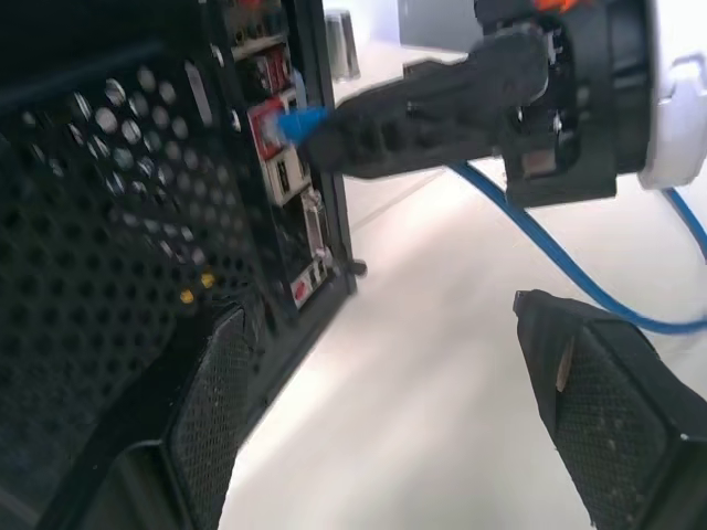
Query: distance from the surface at (327, 330) to the surface at (322, 39), in centimetres?
Result: around 15.2 cm
Query: Where along the depth axis is the surface at (327, 330), counting from the camera, in centimetres?
Result: around 25.5 cm
Query: Along the viewing direction, how far away is the surface at (590, 60), in centimetres?
Result: around 10.1 cm
Query: How much is the distance from the surface at (18, 380) to the surface at (405, 188), in centimetres?
Result: around 29.3 cm
Query: What's the z-distance of the surface at (18, 380) from the camera, in centimetres?
Result: around 10.9 cm
Query: Tell me how far into the scene the surface at (322, 39) sits, measured from the camera. Answer in centimetres.
Result: around 18.6 cm
Query: Of the surface at (405, 188) and the surface at (519, 336), which has the smaller depth?
Result: the surface at (519, 336)
Query: How far from the camera would you say the surface at (400, 485) is, in centimetres?
Result: around 18.1 cm
